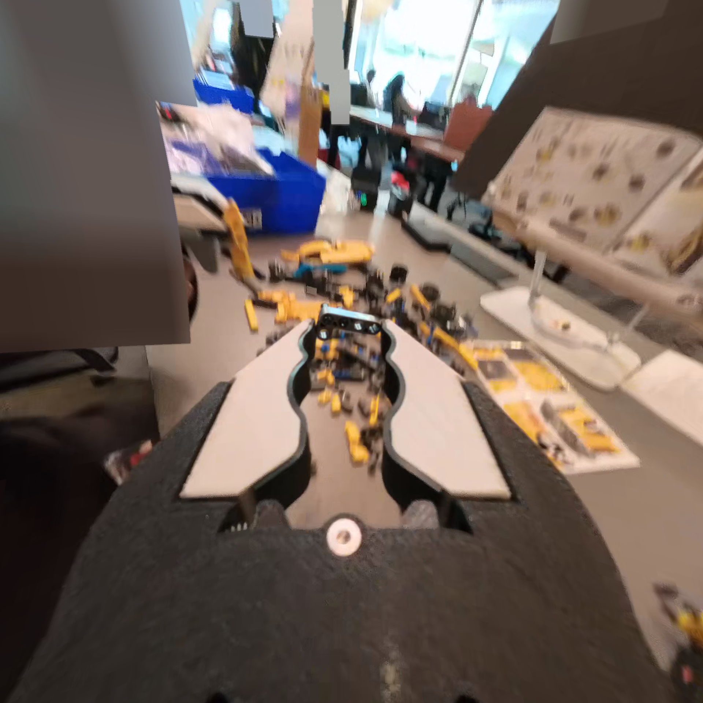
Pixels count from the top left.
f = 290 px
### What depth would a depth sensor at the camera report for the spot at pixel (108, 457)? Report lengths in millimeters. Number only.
231

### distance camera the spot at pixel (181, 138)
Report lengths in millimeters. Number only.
533

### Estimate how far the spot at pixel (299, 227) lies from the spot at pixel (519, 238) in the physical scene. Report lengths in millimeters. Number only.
386

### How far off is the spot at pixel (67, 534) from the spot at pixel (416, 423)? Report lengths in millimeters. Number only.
247

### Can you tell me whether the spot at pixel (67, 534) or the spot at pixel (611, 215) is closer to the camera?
spot at pixel (67, 534)

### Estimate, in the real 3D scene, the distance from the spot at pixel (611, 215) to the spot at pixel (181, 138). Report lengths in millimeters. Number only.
680

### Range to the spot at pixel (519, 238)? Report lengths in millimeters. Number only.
422

